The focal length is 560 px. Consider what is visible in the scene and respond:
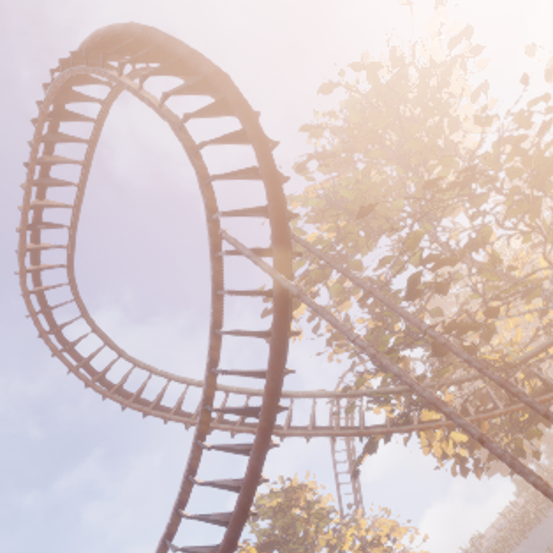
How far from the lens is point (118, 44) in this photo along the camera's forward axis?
15135 millimetres

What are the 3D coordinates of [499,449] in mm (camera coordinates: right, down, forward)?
(2998, 2402, 7722)

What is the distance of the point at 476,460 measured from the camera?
20287 mm

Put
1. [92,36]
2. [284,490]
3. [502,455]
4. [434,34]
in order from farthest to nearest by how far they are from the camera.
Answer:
[284,490] > [434,34] > [92,36] > [502,455]

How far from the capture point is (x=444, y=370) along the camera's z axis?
18.7 meters

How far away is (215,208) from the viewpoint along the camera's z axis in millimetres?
12242

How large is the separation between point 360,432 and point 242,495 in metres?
7.46

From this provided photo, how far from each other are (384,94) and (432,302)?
177 ft

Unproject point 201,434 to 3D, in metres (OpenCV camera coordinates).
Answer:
(-1.67, 3.49, 11.90)

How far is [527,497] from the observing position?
62.1 metres

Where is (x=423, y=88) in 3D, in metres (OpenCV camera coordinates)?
(4.95, -6.27, 21.61)

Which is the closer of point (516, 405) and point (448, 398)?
point (516, 405)

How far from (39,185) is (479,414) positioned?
55.0 ft

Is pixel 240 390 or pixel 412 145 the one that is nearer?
pixel 412 145

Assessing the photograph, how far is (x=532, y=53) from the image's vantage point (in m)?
18.8

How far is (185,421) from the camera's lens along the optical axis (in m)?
19.8

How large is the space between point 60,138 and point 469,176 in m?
13.1

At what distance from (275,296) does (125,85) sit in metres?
6.05

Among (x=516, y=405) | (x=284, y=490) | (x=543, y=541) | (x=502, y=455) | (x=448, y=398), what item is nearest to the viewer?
(x=502, y=455)

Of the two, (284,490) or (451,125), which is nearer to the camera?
(451,125)

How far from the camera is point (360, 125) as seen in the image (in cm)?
2206

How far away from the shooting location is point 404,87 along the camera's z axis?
69.8ft

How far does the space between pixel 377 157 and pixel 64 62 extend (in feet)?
36.7
